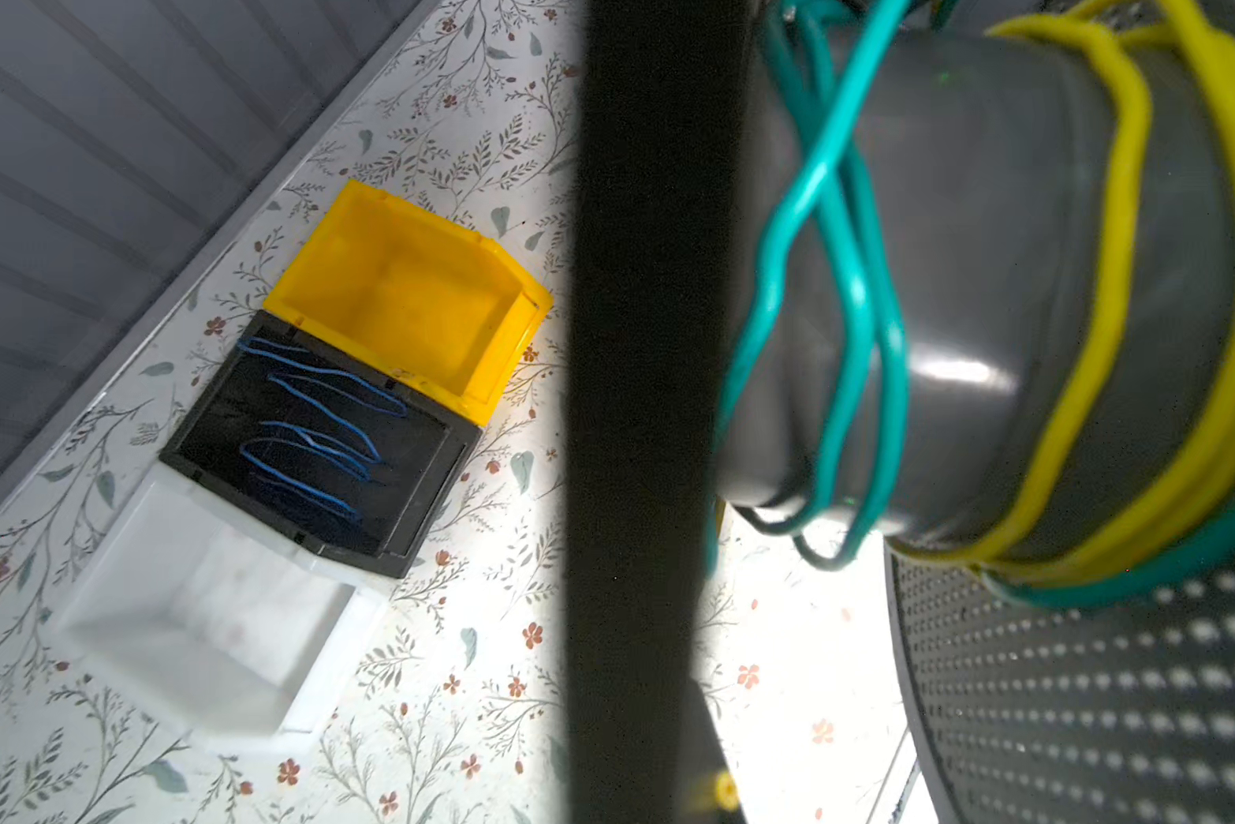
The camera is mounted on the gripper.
Q1. Should a planner that only sees the left half of the picture be able to grasp the white bin at (224, 625)?
A1. Yes.

Q2. Is there more horizontal room between the yellow bin at (413, 293) and the left edge of the photo than between it and the right edge?
A2. No.

